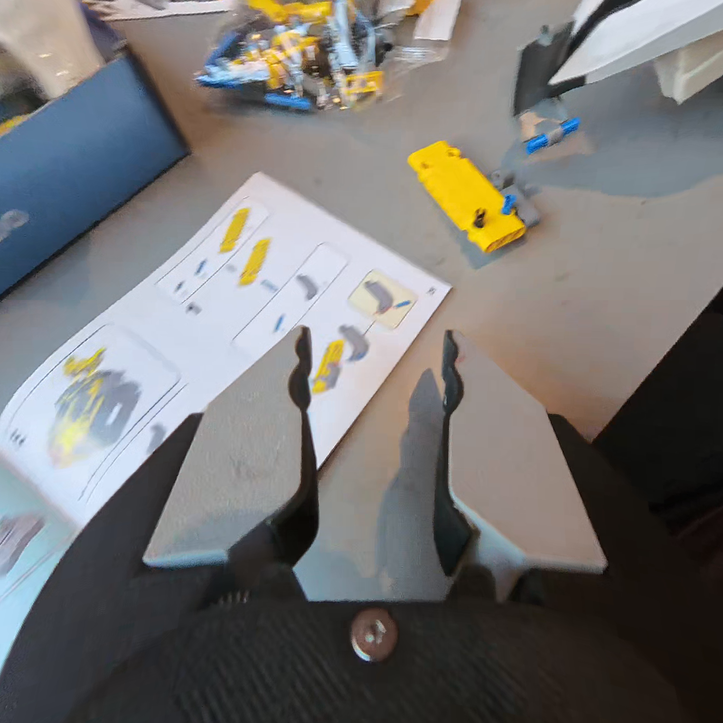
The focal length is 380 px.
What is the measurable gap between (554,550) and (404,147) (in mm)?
219

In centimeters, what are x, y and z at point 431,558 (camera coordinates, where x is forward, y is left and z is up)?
(15.5, -3.0, -8.1)

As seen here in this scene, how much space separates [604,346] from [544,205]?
8.2 cm

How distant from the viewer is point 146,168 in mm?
211

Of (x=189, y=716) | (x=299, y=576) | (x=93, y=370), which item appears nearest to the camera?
(x=189, y=716)

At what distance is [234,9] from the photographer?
22.1 centimetres

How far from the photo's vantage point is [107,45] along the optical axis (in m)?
0.17

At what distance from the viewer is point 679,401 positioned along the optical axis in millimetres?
258

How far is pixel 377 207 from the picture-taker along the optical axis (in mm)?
207

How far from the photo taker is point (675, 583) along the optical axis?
0.06m

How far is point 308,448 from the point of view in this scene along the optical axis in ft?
0.28

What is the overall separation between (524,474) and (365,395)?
0.345ft

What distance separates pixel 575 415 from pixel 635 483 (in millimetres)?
135

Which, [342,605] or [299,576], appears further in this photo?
[299,576]

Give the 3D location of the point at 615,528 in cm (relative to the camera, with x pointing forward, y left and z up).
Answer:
(6.4, -4.5, -2.9)

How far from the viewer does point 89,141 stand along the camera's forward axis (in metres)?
0.18

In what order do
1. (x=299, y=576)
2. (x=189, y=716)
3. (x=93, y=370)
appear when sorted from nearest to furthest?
(x=189, y=716) < (x=299, y=576) < (x=93, y=370)

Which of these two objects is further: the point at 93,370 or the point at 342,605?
the point at 93,370

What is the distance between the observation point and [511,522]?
0.07 metres

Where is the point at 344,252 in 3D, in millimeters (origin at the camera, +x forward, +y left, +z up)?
(200, 7, 56)

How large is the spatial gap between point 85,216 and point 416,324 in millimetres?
178

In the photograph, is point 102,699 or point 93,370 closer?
point 102,699

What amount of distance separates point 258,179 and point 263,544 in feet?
0.67
